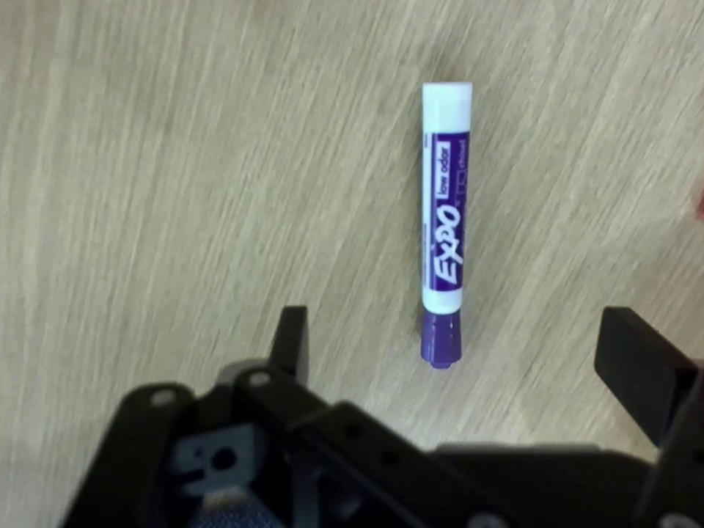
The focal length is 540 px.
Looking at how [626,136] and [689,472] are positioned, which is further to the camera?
[626,136]

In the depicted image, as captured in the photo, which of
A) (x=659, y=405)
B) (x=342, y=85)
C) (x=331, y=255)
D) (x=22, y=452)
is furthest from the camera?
(x=22, y=452)

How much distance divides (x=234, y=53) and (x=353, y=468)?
6.54 inches

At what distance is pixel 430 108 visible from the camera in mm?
199

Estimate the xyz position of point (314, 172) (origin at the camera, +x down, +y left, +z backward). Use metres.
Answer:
(-0.037, 0.015, -0.217)

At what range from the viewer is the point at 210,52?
199mm

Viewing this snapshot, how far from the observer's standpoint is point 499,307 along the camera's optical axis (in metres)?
0.242

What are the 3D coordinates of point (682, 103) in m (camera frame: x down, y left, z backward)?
(-0.063, -0.130, -0.213)

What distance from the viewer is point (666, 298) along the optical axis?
241 mm

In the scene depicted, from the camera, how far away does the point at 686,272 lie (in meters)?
0.237

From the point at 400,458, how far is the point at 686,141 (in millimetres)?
201

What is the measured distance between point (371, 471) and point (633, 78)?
0.196 meters

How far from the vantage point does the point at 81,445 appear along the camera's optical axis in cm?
25.8

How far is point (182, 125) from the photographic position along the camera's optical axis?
0.208 metres

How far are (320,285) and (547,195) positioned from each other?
10.3cm

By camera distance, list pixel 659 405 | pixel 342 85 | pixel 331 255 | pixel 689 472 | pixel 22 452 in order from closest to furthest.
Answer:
pixel 689 472 → pixel 659 405 → pixel 342 85 → pixel 331 255 → pixel 22 452

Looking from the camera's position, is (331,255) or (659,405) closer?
(659,405)

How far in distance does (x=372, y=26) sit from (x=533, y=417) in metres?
0.191

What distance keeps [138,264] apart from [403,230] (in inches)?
4.44

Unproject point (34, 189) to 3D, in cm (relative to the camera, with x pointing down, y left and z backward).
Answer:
(-3.0, 12.6, -21.3)

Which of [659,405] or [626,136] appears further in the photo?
[626,136]

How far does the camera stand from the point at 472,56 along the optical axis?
0.204 meters

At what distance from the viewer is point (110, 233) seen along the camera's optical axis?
8.72 inches
